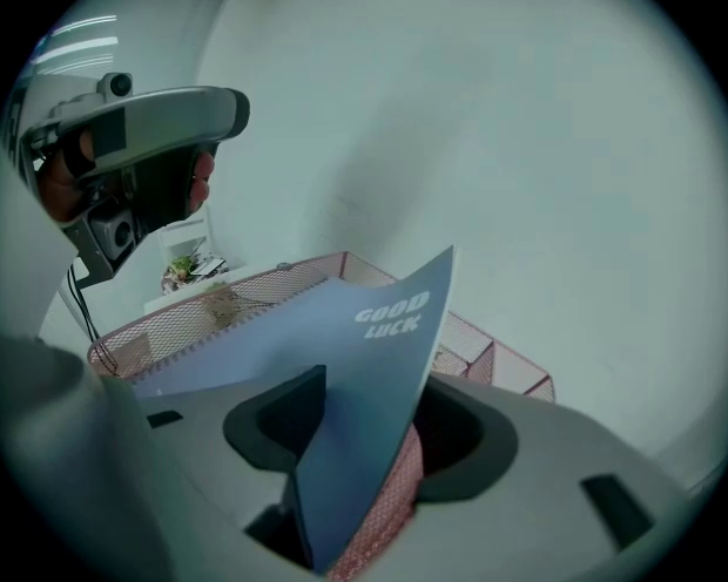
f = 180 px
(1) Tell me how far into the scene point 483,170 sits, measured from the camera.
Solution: approximately 245mm
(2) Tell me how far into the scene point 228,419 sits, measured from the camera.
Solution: approximately 40mm
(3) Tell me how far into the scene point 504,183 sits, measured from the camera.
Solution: approximately 236mm
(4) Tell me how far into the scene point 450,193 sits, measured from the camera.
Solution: approximately 291mm
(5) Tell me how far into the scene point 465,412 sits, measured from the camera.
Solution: approximately 50mm
